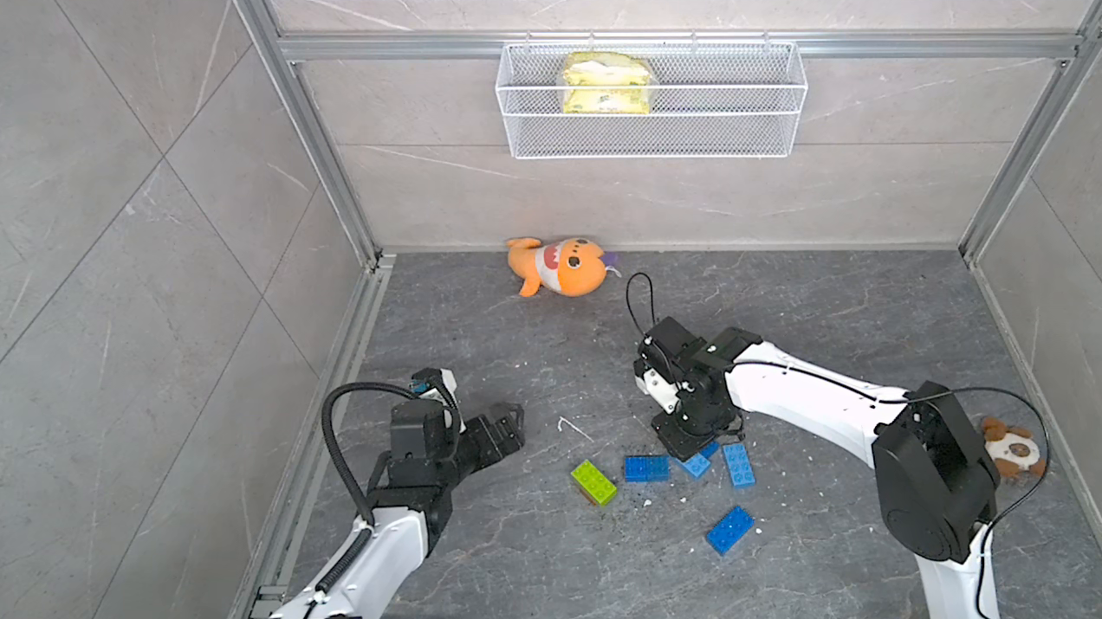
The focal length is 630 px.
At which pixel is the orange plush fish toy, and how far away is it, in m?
(574, 267), 1.083 m
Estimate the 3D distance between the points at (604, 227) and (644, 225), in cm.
7.8
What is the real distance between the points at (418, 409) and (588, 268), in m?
0.476
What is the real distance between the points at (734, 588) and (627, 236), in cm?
67.4
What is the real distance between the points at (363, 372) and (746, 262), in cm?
71.6
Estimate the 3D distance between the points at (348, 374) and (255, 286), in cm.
22.6
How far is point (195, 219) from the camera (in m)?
0.798
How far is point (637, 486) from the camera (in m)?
0.926
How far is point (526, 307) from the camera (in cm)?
114.5
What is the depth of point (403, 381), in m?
1.049
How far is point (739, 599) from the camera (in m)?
0.829
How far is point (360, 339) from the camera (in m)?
1.128
